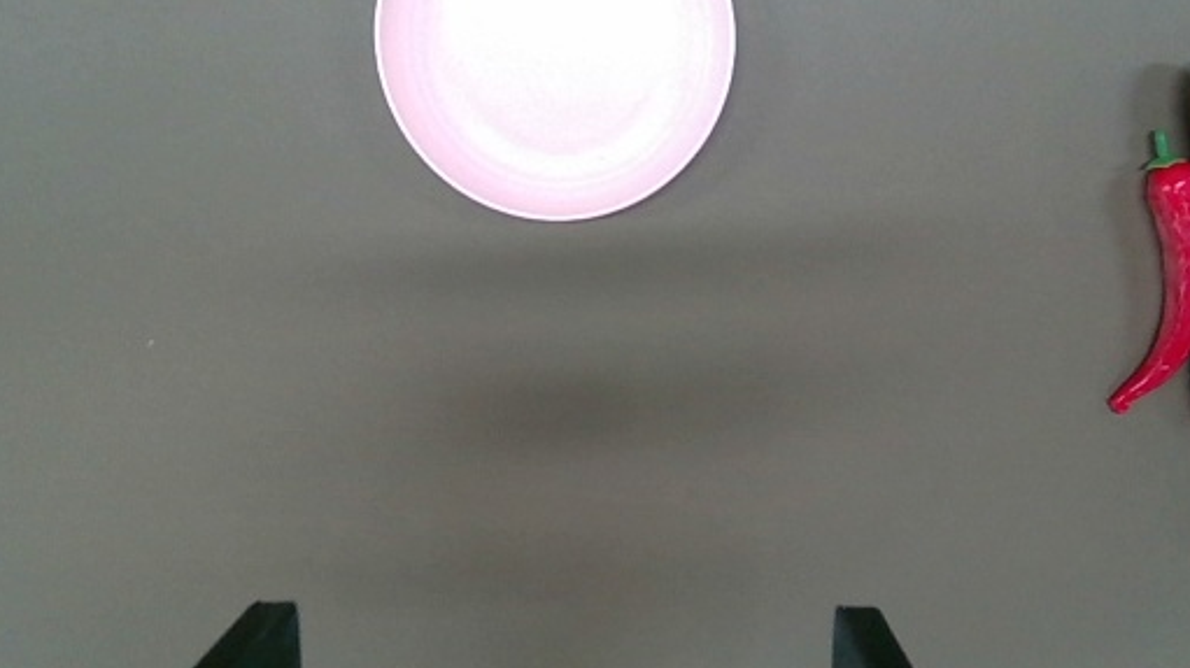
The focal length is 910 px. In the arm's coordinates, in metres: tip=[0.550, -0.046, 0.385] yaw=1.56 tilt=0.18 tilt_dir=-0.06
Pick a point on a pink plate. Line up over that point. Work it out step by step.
Pink plate: pixel (555, 8)
Spot straight below the gripper: (614, 219)
Offset right in the image ≈ -0.030 m
Offset up in the image ≈ 0.121 m
Image right, in the arm's axes = (cos(yaw), sin(yaw)) = (cos(1.56), sin(1.56)) = (0.011, 1.000)
Image up, in the arm's axes = (-sin(yaw), cos(yaw)) = (-1.000, 0.011)
Move = offset right × image right + offset up × image up = -0.030 × (0.011, 1.000) + 0.121 × (-1.000, 0.011) = (-0.121, -0.029) m
New position = tip + move = (0.550, -0.046) + (-0.121, -0.029) = (0.429, -0.075) m
Distance to move = √((-0.121)² + (-0.029)²) = 0.124 m
Lined up before the move (within 0.02 m)? 0.124 ≥ 0.02, so no
